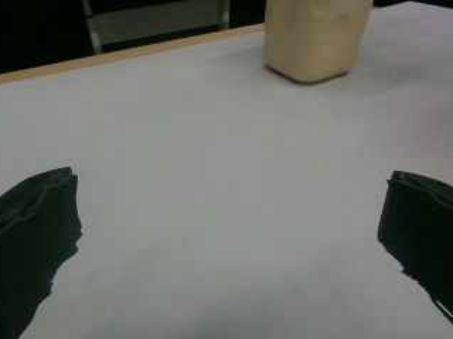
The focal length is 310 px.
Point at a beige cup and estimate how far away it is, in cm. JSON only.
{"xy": [314, 27], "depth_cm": 28.5}
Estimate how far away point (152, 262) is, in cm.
17.1
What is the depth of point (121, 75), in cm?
36.7
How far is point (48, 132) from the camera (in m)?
0.278
